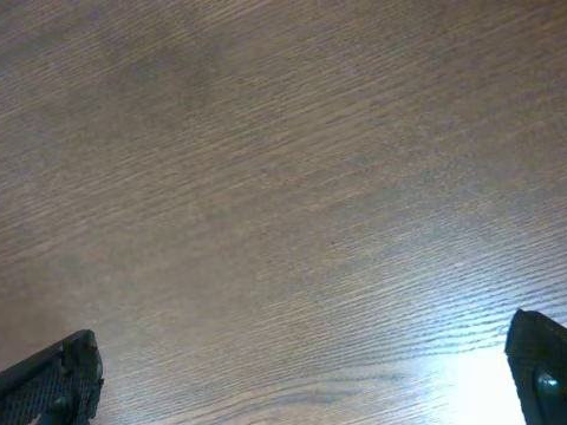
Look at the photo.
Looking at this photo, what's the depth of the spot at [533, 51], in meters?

0.246

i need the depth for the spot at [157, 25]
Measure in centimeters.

25.9

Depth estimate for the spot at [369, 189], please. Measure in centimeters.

26.1

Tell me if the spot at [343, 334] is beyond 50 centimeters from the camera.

No

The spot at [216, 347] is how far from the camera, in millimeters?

278

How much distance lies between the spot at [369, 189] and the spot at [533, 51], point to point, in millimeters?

138

